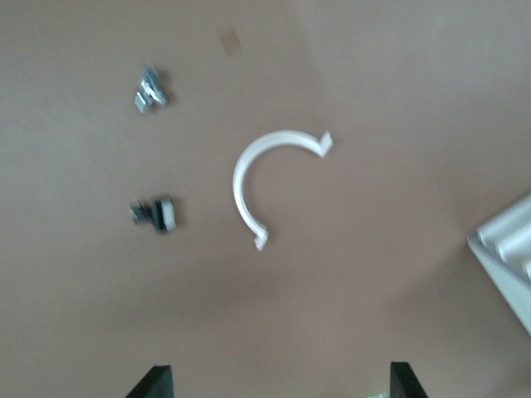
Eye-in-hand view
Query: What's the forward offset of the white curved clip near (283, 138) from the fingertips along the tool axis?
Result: 381 millimeters
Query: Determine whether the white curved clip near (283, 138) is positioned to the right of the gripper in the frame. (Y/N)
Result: N
